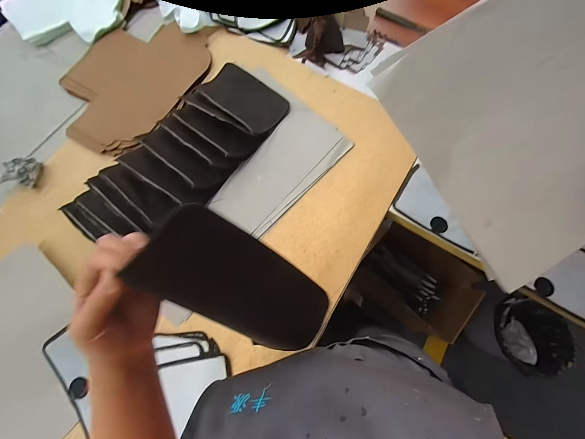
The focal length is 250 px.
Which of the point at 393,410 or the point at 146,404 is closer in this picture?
the point at 393,410

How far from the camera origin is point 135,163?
1.853ft

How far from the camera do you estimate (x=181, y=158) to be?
0.58 meters

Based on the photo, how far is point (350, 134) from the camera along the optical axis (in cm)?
63.7

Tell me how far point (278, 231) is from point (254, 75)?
16.41 inches

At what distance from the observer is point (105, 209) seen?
1.779 feet

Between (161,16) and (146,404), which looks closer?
(146,404)

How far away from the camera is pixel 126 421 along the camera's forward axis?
25.6 cm

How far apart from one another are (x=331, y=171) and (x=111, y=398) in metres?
0.55

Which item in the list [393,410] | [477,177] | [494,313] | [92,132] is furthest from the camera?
[494,313]

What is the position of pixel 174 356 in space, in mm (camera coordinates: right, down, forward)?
(-221, 257, 476)

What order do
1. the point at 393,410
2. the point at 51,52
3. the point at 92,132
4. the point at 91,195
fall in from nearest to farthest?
the point at 393,410, the point at 91,195, the point at 92,132, the point at 51,52

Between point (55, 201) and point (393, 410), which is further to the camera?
point (55, 201)

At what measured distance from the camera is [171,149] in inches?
22.83

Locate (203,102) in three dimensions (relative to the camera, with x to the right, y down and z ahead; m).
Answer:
(-0.214, -0.283, 0.612)

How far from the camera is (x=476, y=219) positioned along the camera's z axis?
1.192ft

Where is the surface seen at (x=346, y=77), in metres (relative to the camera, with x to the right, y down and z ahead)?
(0.145, -0.382, 0.681)

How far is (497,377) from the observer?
2.839ft

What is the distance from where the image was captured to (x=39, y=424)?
682mm

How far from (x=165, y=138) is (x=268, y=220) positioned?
1.006 feet

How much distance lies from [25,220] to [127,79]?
1.363ft

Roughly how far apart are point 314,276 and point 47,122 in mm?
801

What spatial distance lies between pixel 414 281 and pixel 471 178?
0.85 meters
